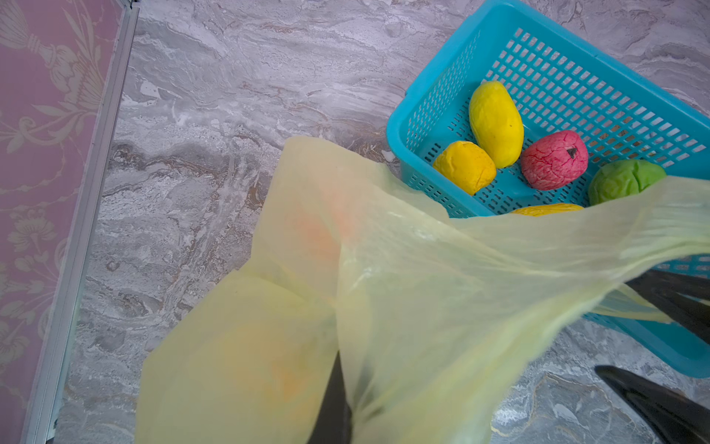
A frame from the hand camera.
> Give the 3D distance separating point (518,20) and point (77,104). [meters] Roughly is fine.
The distance is about 0.62 meters.
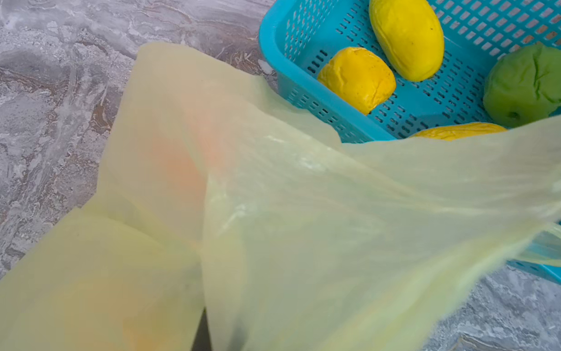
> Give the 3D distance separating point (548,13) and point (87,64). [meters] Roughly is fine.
The distance is about 0.48 meters.
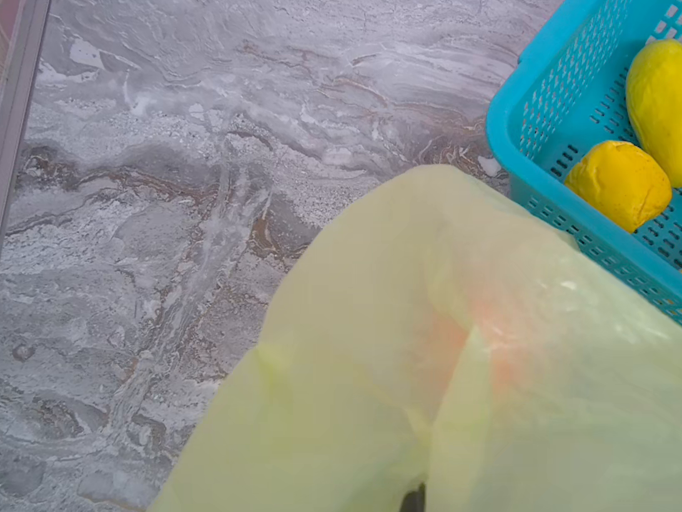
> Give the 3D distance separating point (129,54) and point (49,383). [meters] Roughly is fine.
The distance is about 0.26 meters.
